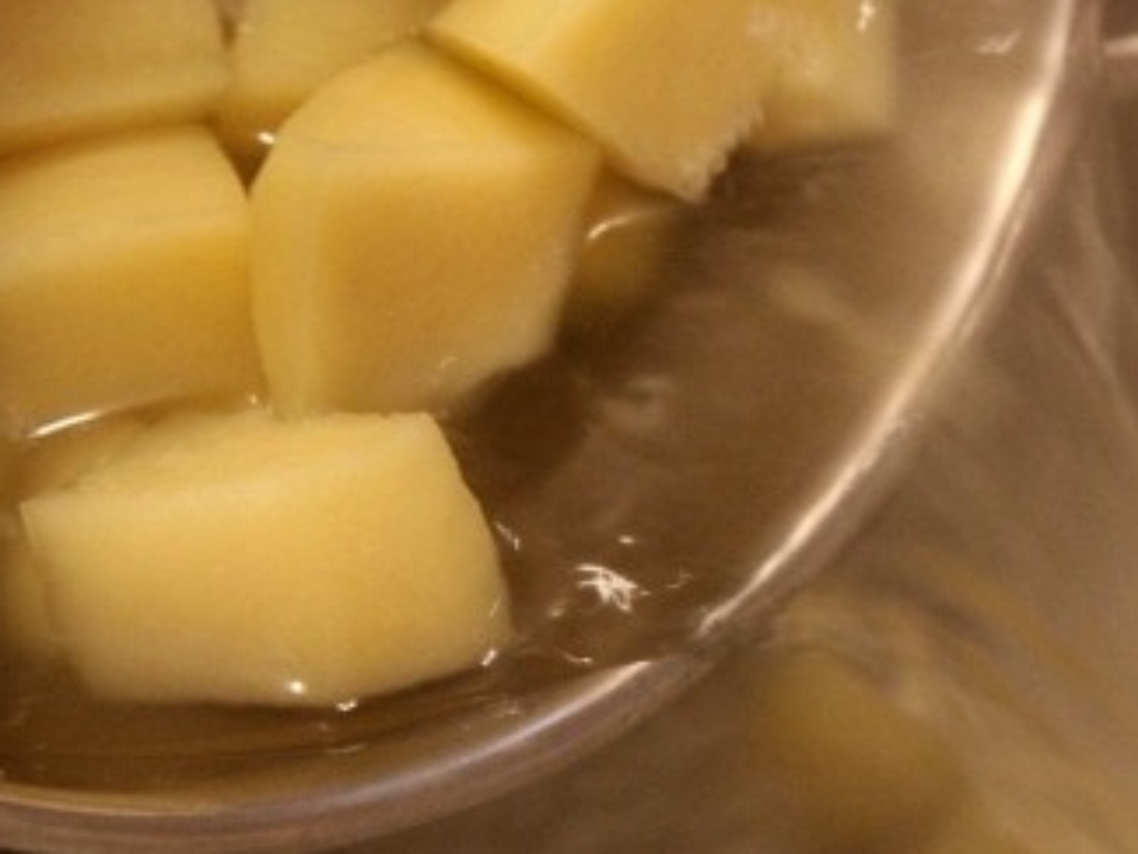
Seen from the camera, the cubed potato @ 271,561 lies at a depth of 0.334 m.
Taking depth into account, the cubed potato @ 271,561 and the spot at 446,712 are 0.030 m apart.
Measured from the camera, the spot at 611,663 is 0.359 m away.
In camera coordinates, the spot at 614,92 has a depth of 0.343 m.
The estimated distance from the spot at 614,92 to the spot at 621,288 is 0.026 m.
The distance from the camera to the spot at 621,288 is 0.361 m.
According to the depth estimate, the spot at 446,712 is 0.355 m from the camera.
